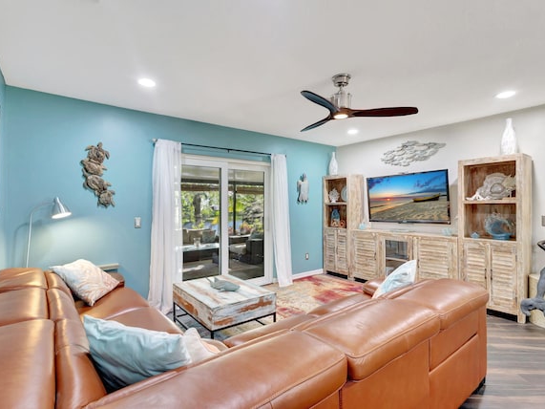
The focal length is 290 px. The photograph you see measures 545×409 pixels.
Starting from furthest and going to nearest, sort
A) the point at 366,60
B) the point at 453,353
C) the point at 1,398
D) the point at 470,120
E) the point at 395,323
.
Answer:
the point at 470,120, the point at 366,60, the point at 453,353, the point at 395,323, the point at 1,398

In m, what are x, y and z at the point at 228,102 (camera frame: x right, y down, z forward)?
(-0.50, -1.14, 3.28)

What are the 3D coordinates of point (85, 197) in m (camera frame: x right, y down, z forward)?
(-2.09, -0.08, 3.24)

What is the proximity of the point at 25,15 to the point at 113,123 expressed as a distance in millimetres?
1685

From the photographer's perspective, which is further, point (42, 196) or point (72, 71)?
point (42, 196)

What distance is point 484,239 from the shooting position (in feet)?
11.6

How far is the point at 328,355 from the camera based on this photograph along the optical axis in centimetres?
102

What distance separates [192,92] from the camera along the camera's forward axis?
9.72 feet

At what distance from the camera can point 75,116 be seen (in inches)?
124

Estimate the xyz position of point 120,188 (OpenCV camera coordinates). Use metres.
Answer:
(-1.81, -0.19, 3.46)

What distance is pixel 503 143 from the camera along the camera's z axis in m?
3.52

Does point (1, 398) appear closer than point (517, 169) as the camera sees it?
Yes

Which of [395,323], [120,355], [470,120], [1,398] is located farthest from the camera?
[470,120]

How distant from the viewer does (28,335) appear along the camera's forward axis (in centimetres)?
117

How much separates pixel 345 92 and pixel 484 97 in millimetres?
1616

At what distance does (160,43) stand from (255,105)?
144cm

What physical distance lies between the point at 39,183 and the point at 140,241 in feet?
3.88

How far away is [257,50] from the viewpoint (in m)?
2.16

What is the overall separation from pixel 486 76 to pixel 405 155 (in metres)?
2.20

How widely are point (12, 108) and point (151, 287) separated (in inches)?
92.2

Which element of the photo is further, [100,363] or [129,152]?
[129,152]

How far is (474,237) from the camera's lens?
3636 millimetres

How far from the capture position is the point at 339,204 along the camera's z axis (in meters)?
5.26
